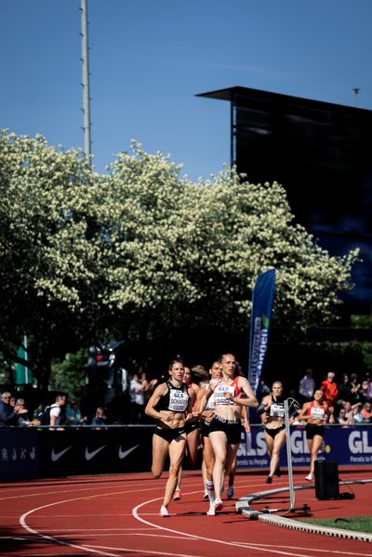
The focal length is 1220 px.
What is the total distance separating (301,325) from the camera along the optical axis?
46781mm

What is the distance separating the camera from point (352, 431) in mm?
32531

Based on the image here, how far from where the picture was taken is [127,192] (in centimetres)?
4547

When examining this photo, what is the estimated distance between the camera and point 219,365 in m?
19.1

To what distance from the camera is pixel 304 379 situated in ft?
129

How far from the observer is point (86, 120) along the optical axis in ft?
156

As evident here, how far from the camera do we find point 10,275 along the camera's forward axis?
4262 cm

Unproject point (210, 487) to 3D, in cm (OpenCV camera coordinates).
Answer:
(34, 294, 1708)

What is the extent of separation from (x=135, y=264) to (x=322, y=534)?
29937 millimetres

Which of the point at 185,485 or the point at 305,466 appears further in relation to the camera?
the point at 305,466

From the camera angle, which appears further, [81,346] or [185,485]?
[81,346]

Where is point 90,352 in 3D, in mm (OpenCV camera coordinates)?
(-3565, 2765, 45625)

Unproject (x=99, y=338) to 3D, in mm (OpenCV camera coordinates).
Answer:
(-3370, 2325, 47281)

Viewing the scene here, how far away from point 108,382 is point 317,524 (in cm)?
2882

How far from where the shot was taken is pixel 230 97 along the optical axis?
44.8 metres

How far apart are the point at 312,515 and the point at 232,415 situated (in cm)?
175

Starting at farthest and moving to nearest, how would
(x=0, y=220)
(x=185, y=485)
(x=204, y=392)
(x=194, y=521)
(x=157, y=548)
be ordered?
1. (x=0, y=220)
2. (x=185, y=485)
3. (x=204, y=392)
4. (x=194, y=521)
5. (x=157, y=548)

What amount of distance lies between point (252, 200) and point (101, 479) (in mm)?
20318

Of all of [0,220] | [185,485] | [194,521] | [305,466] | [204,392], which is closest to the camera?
[194,521]

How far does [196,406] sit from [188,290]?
78.3 ft

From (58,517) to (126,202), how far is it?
27638 millimetres

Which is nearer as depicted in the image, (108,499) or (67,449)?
(108,499)

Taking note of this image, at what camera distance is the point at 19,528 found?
1542cm
